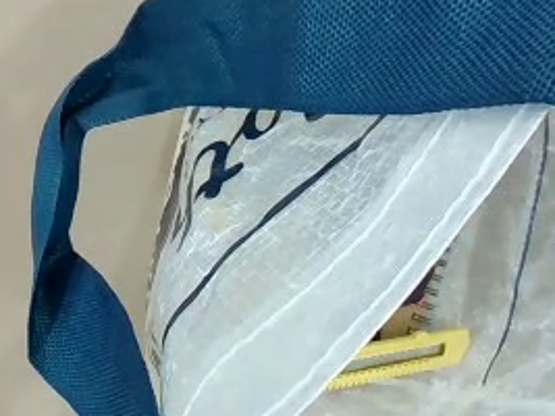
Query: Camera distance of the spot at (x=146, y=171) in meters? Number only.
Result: 0.372
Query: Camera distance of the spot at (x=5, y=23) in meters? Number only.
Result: 0.337
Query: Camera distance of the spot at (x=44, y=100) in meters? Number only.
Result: 0.349
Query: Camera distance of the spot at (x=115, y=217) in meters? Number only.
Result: 0.368
